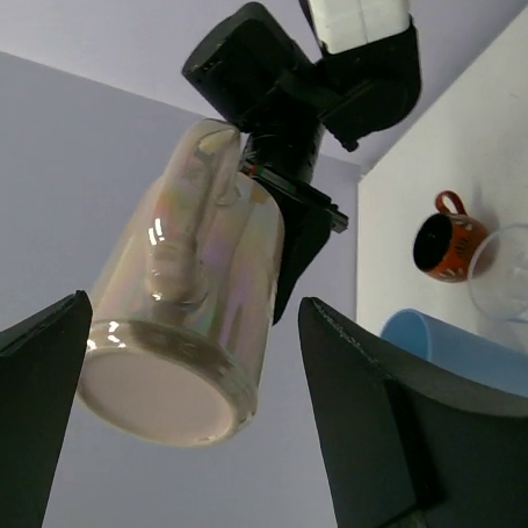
the dark cup at pixel (448, 247) width (real): 0.074 metres.
farther from camera (the dark cup at pixel (448, 247) vs the mug at pixel (190, 309)): The dark cup.
